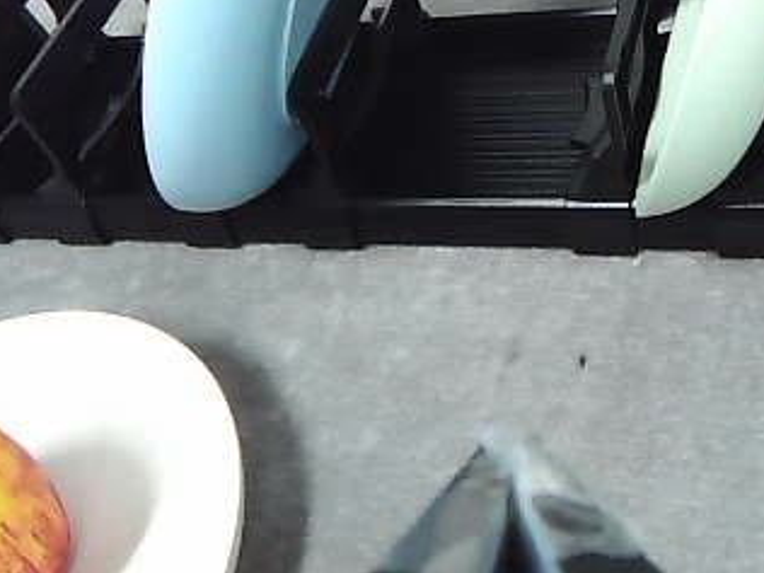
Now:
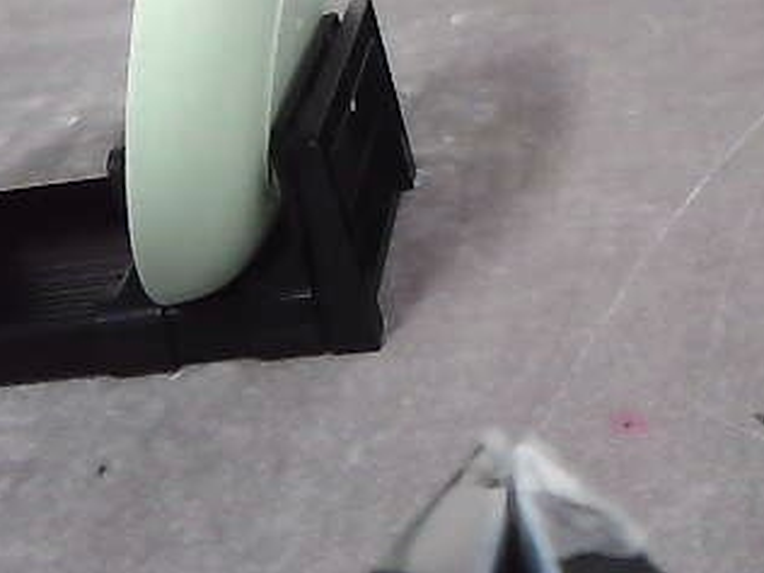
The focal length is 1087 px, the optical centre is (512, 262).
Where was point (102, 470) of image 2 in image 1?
[583, 362]
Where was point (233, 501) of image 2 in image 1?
[715, 423]
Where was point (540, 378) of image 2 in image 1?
out of view
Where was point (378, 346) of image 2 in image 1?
out of view
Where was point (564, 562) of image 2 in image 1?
on the gripper
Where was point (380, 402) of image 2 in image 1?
out of view
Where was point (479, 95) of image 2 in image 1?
out of view
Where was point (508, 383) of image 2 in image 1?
out of view
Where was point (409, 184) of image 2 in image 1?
out of view
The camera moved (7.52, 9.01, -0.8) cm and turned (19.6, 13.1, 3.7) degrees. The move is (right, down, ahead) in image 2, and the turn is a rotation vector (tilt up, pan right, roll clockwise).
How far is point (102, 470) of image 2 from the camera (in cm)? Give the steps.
In image 1: (583, 362)
Lens distortion: small
Without the rotation = (583, 362) rotated by (-19.6, -13.1, -3.7) degrees = (345, 774)
Disparity in y = 774 - 470 = 304 px
Pixels from centre = 774 - 262 = 512 px
Depth = (focal length · move down - pixels from centre · move ahead) / disparity = (1087 · 9.01 - 512 · (-0.8)) / 304 = (9793.87 - (-409.6)) / 304 = 10203.47 / 304 = 33.6 cm
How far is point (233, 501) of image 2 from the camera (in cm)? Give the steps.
In image 1: (715, 423)
Lens distortion: small
Without the rotation = (715, 423) rotated by (-19.6, -13.1, -3.7) degrees = (495, 827)
Disparity in y = 827 - 501 = 326 px
Pixels from centre = 827 - 262 = 565 px
Depth = (focal length · move down - pixels from centre · move ahead) / disparity = (1087 · 9.01 - 565 · (-0.8)) / 326 = (9793.87 - (-452)) / 326 = 10245.87 / 326 = 31.4 cm
